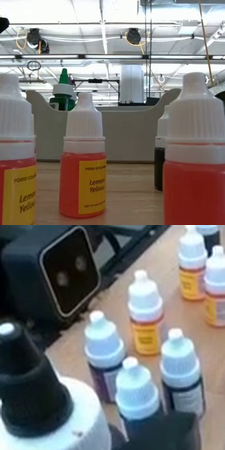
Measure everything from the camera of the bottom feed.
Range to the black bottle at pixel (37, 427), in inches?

4.6 in.

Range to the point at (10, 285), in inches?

12.0 in.

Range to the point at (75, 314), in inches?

12.4 in.

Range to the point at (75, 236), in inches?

12.0 in.

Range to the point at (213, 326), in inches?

11.5 in.

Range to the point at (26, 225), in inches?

28.9 in.

